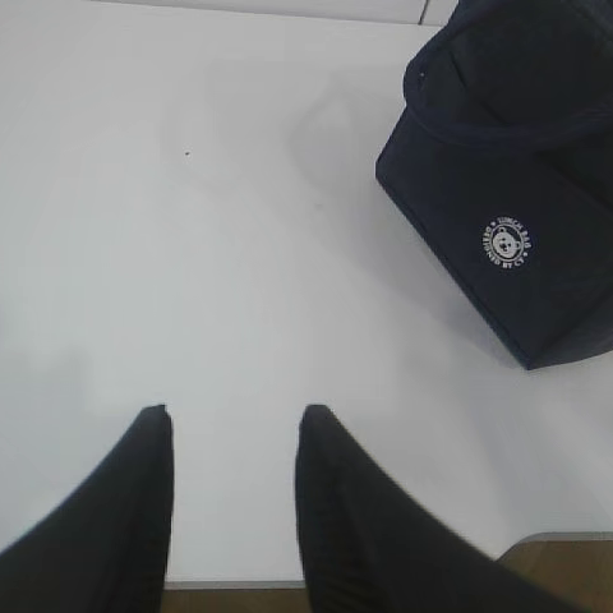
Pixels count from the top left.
From the viewpoint of this photo, the lunch bag seen at [524, 178] is 38.9 cm away.
From the hand's current position, the lunch bag seen at [524, 178] is to the right.
